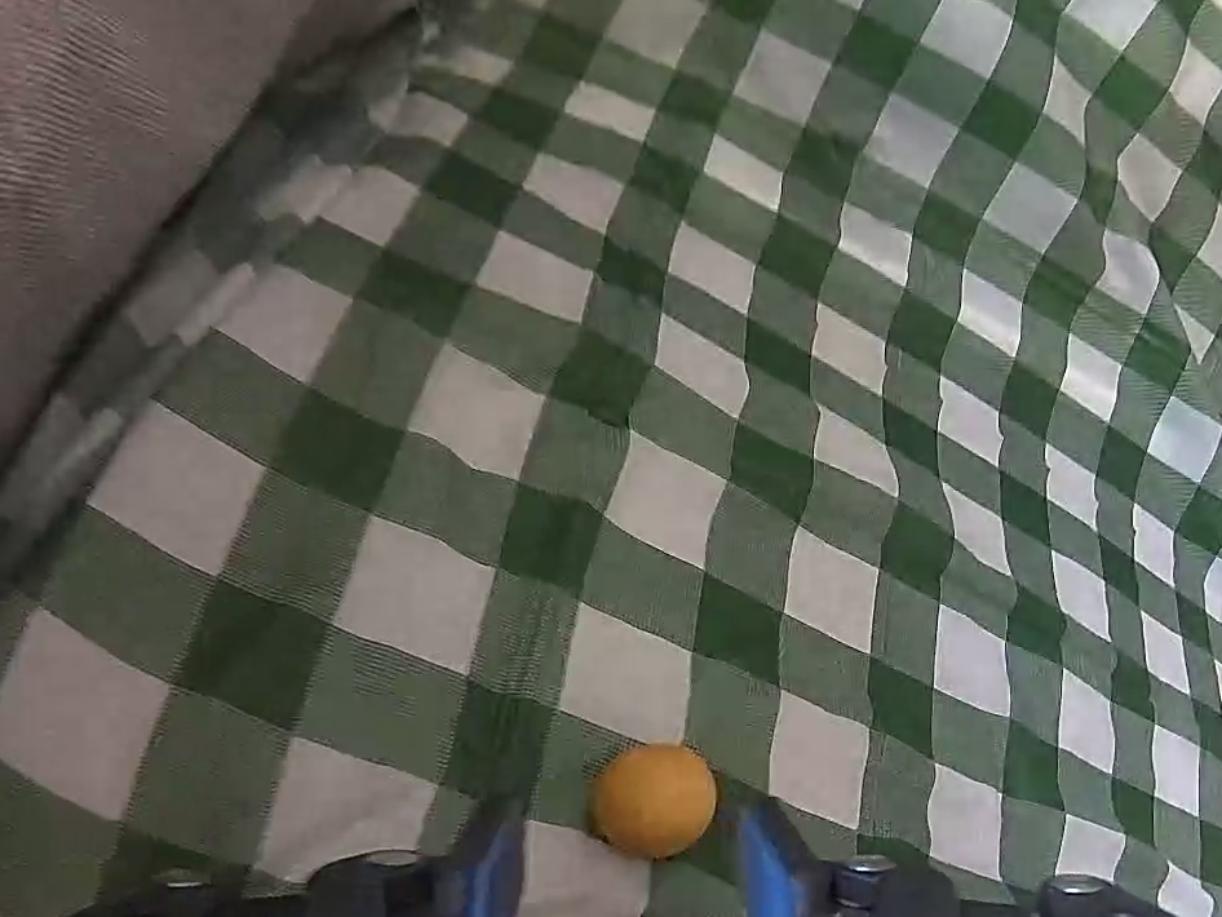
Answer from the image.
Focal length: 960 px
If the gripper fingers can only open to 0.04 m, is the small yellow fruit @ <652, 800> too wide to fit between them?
Nope
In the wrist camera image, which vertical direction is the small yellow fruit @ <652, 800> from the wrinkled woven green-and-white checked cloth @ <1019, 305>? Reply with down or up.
Down
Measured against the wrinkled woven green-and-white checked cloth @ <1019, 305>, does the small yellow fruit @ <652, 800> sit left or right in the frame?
Left
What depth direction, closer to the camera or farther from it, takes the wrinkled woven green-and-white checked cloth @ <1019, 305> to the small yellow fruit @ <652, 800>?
Closer
